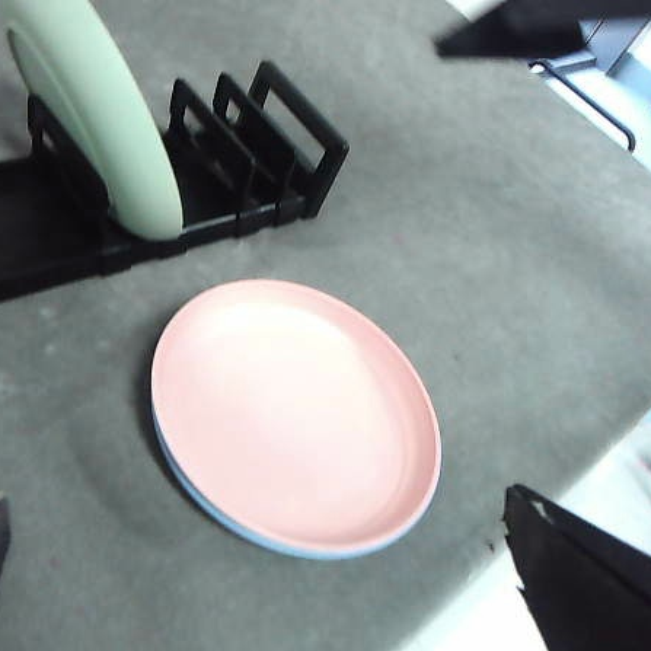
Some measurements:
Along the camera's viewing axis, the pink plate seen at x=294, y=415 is 18 inches out.
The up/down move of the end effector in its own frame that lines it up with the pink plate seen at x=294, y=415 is 5 inches down.
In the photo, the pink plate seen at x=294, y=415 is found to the right of the gripper.
